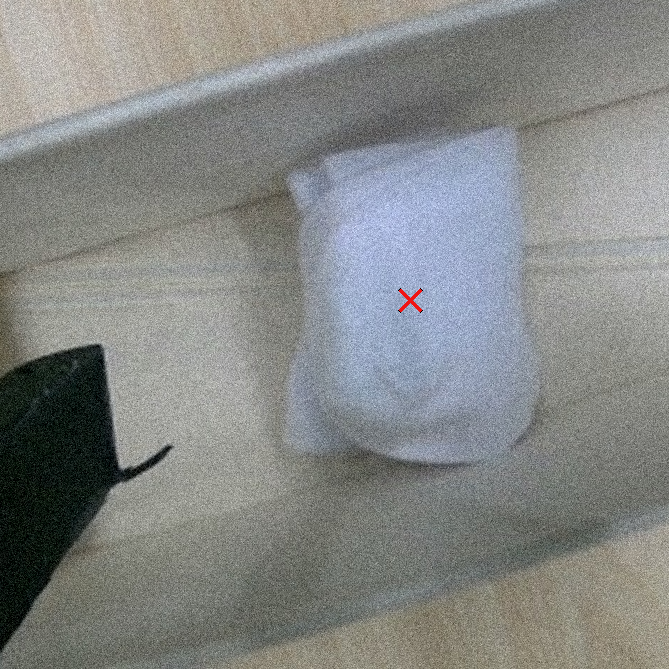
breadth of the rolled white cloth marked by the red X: 0.06 m.
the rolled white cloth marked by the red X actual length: 0.09 m.
